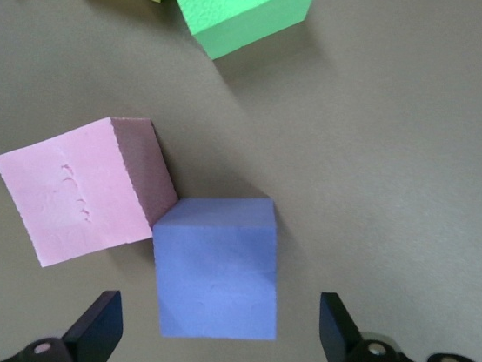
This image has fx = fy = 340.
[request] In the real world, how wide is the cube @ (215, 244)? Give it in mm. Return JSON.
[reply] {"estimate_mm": 59}
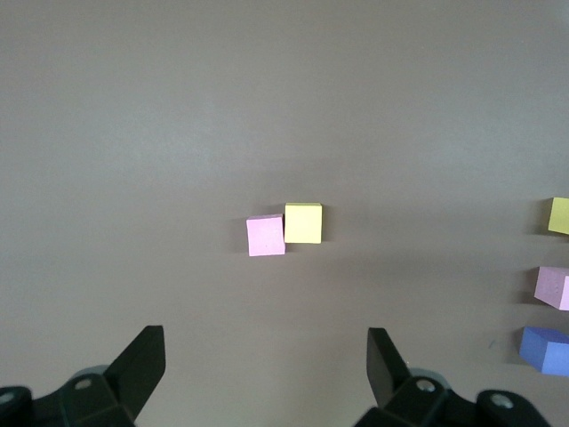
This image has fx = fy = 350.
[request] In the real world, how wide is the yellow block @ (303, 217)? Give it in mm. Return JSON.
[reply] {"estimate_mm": 60}
